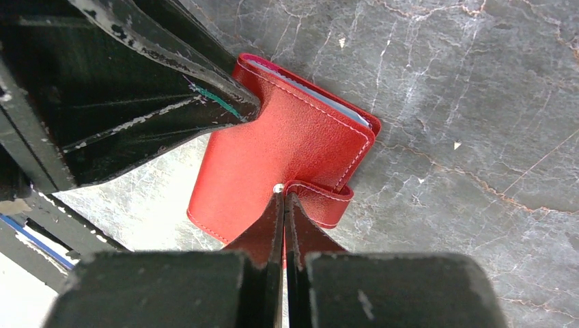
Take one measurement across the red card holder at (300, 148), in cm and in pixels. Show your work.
Real size ≈ 8.1 cm
Edge pixels: (210, 137), (353, 195)
Size in pixels = √((353 − 210)² + (195 − 137)²) = 154 px
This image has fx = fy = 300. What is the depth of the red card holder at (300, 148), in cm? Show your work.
Depth = focal length × real size ÷ size in pixels = 300 × 8.1 ÷ 154 = 15.8 cm
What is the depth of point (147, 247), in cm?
23.5
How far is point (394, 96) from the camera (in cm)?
13.8
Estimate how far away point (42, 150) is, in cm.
8.1
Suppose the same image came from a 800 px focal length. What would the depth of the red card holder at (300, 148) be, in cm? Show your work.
Depth = focal length × real size ÷ size in pixels = 800 × 8.1 ÷ 154 = 42.1 cm
